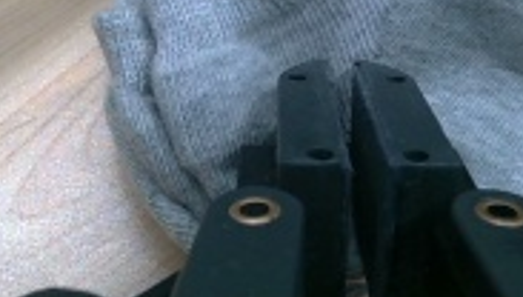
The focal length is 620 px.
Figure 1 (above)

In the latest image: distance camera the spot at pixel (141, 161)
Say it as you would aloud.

ten centimetres

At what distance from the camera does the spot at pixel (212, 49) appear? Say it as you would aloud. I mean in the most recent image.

nine centimetres

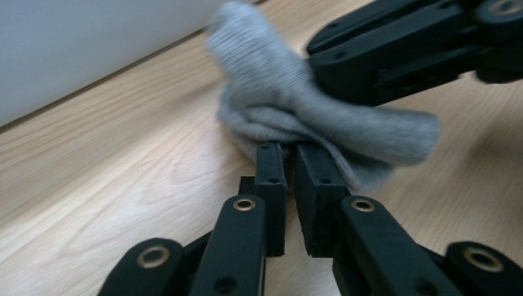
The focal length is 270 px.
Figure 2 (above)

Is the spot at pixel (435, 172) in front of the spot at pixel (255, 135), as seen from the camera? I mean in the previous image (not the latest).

yes

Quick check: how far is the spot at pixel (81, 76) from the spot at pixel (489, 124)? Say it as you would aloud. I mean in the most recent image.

twenty-two centimetres

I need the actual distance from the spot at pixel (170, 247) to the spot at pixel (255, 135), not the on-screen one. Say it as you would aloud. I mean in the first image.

three centimetres

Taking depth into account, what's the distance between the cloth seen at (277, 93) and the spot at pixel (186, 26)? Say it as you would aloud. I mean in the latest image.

ten centimetres

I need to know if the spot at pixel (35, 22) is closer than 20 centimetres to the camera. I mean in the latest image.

yes

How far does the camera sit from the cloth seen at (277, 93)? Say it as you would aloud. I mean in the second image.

eight centimetres

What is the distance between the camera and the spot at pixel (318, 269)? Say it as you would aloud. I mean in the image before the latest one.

seven centimetres

